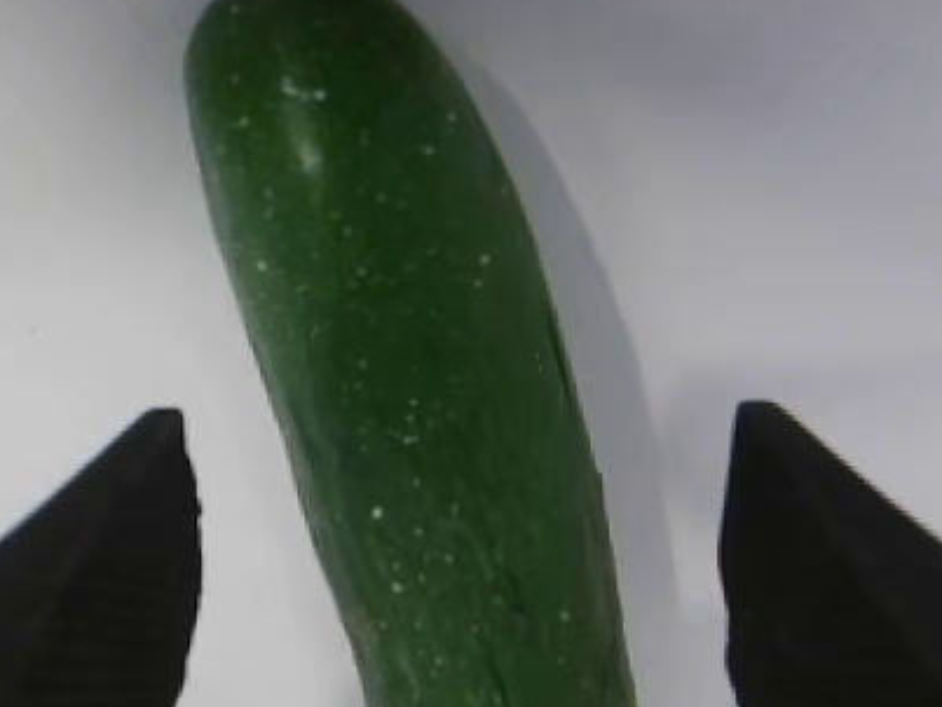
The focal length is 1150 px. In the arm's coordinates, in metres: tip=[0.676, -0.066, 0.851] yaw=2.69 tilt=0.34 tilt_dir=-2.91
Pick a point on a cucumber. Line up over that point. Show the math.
Cucumber: at (418, 403)
Going straight down, the gripper lands at: (405, 407)
Offset right in the image ≈ 0.002 m
Offset up in the image ≈ 0.000 m
Image right, in the arm's axes = (cos(yaw), sin(yaw)) = (cos(2.69), sin(2.69)) = (-0.900, 0.436)
Image up, in the arm's axes = (-sin(yaw), cos(yaw)) = (-0.436, -0.900)
Move = offset right × image right + offset up × image up = 0.002 × (-0.900, 0.436) + 0.000 × (-0.436, -0.900) = (-0.002, 0.001) m
Goal = tip + move = (0.676, -0.066) + (-0.002, 0.001) = (0.674, -0.065) m
Distance to move = √((-0.002)² + 0.001²) = 0.002 m
Lined up already (within 0.02 m)? 0.002 < 0.02, so yes
